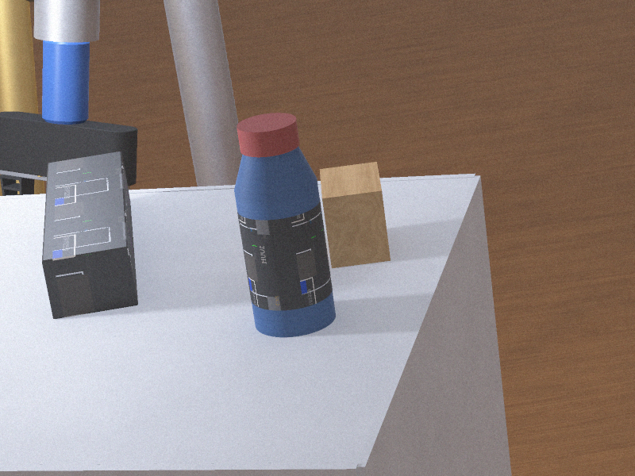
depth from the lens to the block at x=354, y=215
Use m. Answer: Roughly 0.99 m
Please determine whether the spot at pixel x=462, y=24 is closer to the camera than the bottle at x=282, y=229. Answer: No
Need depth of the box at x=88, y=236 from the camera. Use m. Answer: Roughly 1.00 m
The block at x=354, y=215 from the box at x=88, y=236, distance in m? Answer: Roughly 0.15 m
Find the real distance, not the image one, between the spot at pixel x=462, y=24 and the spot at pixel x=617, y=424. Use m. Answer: Roughly 1.77 m
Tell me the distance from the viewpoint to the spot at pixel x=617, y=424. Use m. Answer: Roughly 1.99 m
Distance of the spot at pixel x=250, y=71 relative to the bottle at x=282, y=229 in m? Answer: Roughly 2.64 m
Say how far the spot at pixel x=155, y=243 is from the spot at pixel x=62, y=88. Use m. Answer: Roughly 0.52 m
